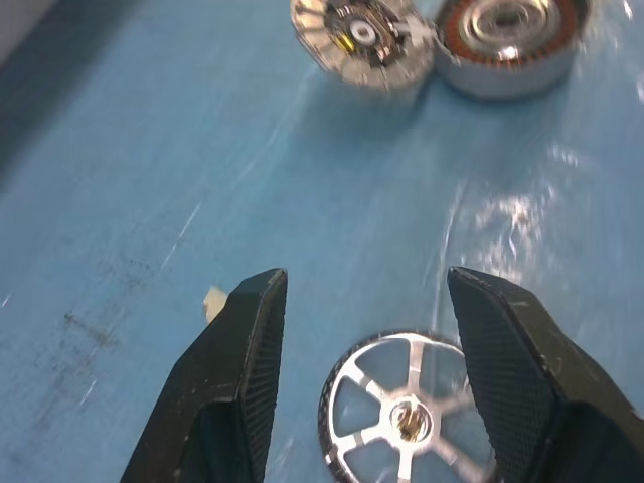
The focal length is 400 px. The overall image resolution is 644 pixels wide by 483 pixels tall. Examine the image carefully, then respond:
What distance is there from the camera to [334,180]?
27.2 centimetres

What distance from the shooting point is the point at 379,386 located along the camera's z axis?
0.683 ft

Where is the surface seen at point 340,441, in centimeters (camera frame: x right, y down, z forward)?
(0.8, 9.9, 20.0)

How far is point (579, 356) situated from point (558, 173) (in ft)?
0.67

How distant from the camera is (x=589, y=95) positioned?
25.0 centimetres

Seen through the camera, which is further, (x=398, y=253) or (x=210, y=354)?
(x=398, y=253)

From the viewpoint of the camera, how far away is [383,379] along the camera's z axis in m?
0.21

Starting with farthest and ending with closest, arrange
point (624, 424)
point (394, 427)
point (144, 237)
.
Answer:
point (144, 237) > point (394, 427) > point (624, 424)

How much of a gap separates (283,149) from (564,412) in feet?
0.87

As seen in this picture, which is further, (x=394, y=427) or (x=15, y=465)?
(x=15, y=465)

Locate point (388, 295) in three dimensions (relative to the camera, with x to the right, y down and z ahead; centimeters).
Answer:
(3.7, 2.8, 23.0)

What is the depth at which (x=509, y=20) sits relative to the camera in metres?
0.24

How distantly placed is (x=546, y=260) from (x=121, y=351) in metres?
0.27

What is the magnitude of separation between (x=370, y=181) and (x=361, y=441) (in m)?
0.16

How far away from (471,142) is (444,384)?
0.15 meters

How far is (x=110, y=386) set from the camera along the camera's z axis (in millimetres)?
253

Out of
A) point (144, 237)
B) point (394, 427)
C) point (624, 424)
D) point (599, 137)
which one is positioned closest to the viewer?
point (624, 424)

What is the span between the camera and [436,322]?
218 mm

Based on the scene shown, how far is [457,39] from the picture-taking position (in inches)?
9.92

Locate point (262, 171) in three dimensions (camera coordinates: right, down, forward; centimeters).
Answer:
(-4.7, -5.7, 29.6)

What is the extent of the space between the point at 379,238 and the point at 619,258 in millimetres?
129

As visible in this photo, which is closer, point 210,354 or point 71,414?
point 210,354

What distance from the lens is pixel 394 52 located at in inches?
9.99
